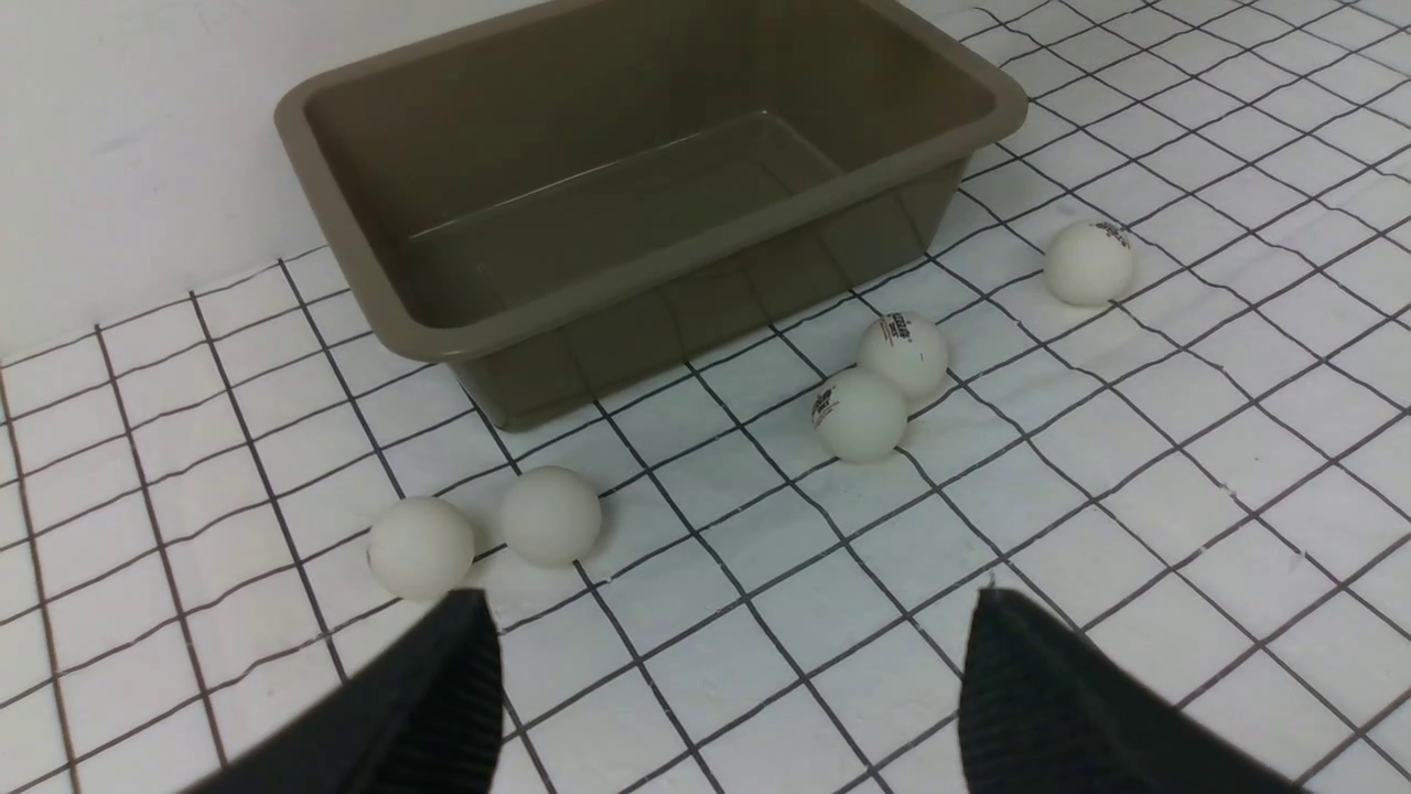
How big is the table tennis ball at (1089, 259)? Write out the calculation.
True span ~ 4.0 cm
Opposite edges: (1089, 221), (1089, 307)
Apparent span = 307 - 221 = 86 px
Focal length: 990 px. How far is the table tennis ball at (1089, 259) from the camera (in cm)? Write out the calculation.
Distance from the camera = focal length * true span / apparent span = 990 * 4.0 / 86 = 46.0 cm
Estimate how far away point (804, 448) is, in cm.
43.2
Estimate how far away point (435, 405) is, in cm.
46.4
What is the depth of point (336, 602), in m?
0.396
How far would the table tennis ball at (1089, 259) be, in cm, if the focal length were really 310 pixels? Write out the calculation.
Distance from the camera = focal length * true span / apparent span = 310 * 4.0 / 86 = 14.4 cm
